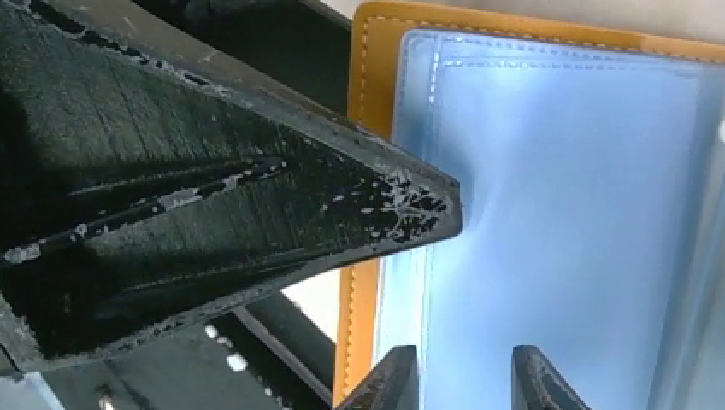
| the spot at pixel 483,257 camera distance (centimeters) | 15 |
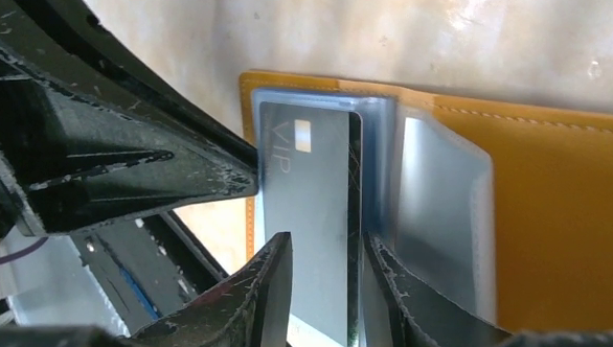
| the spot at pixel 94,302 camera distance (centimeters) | 44 |
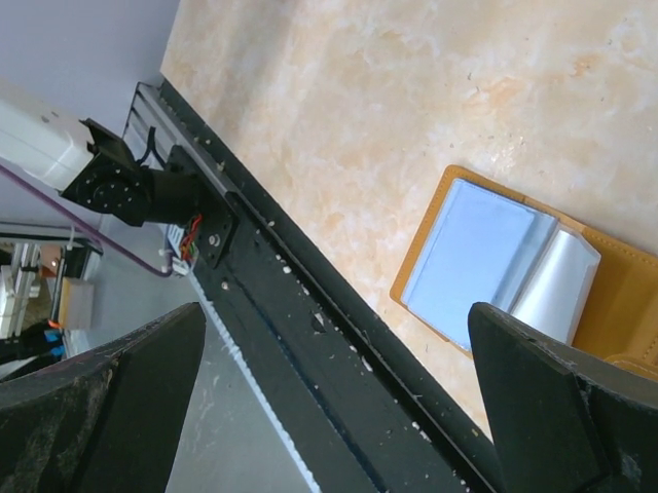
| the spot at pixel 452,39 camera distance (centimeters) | 30 |
